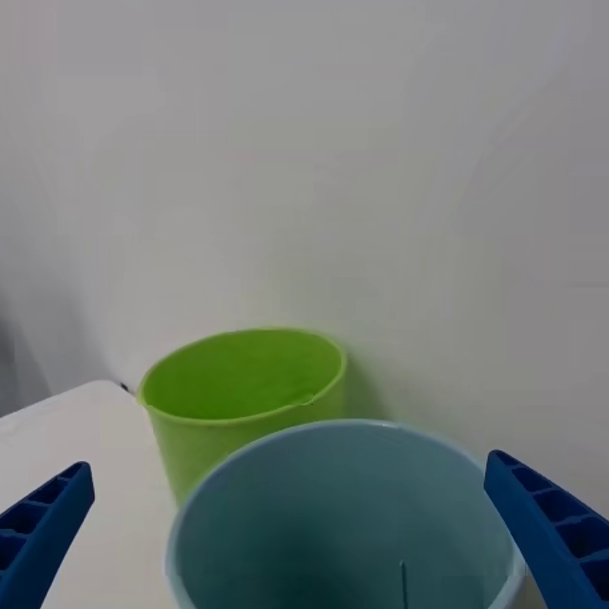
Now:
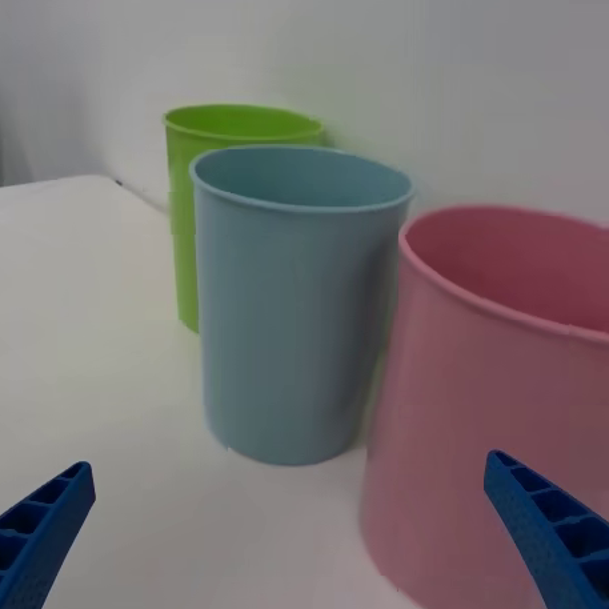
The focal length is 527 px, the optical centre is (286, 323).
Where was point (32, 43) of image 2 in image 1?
[23, 253]
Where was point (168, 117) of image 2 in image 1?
[150, 381]
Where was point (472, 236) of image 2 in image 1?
out of view
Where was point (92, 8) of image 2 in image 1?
[70, 222]
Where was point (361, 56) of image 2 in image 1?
[375, 272]
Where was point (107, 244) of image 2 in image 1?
[112, 489]
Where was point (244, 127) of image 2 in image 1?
[246, 357]
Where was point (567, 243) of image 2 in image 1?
out of view
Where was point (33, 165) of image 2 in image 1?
[41, 363]
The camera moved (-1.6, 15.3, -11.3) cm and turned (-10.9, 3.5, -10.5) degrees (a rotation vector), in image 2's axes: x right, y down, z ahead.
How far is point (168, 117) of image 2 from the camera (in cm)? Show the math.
Match in image 1: (150, 381)
Lens distortion: small
Without the rotation = (150, 381) rotated by (10.9, -3.5, 10.5) degrees = (116, 252)
Shift in y = 252 - 117 = 135 px
Pixels from centre = 252 - 323 = -71 px
Depth = (focal length * move down - pixels from centre * move ahead) / shift = (527 * 15.3 - (-71) * (-11.3)) / 135 = (8063.1 - 802.3) / 135 = 7260.8 / 135 = 53.8 cm
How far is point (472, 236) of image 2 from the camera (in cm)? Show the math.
Match in image 1: out of view, so can't triangulate
Depth ≈ 34.4 cm
